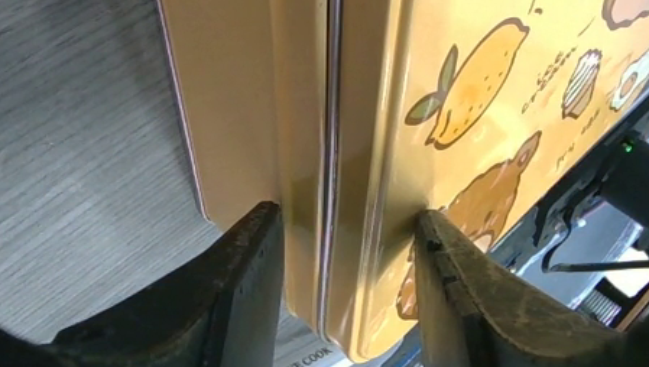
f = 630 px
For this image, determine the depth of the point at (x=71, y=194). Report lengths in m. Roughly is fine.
0.16 m

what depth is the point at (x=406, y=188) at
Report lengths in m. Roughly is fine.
0.13 m

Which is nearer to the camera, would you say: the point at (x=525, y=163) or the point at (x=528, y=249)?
The point at (x=525, y=163)

